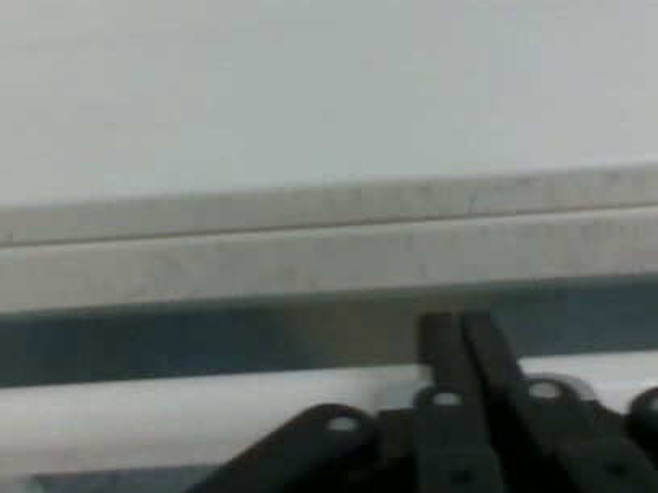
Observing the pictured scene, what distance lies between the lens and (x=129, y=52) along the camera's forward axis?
0.267 meters

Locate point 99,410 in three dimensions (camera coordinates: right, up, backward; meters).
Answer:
(-0.053, -0.038, -0.225)

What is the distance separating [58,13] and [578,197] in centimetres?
15.2

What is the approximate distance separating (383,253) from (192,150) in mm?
57

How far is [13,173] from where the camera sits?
0.800ft

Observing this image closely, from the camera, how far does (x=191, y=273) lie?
0.260 metres

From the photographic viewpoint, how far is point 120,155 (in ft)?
0.804

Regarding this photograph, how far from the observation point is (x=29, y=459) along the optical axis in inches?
9.00

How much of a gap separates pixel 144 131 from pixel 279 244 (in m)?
0.045

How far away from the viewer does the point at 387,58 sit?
259 mm

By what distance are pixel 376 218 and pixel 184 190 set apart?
0.160 ft

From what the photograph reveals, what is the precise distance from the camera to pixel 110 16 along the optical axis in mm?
275

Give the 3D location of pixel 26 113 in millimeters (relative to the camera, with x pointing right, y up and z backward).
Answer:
(-79, 35, -255)

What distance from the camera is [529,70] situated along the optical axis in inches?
9.99

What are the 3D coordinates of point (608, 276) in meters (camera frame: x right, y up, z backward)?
(0.077, -0.008, -0.270)

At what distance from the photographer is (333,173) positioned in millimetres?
239

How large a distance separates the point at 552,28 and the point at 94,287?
5.55 inches

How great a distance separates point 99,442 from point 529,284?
0.123 meters
